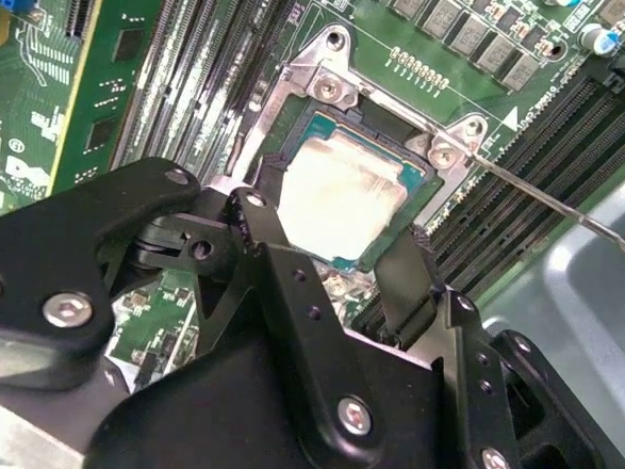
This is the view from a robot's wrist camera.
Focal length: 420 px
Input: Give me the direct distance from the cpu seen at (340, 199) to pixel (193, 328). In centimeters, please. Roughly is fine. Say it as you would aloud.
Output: Ten centimetres
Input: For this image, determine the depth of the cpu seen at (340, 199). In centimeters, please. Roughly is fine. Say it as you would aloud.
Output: Fifteen centimetres
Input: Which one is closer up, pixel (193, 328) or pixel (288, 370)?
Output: Pixel (288, 370)
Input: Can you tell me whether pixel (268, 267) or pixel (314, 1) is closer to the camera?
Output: Pixel (268, 267)
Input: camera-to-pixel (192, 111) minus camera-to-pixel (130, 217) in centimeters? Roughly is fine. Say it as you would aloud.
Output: Six centimetres
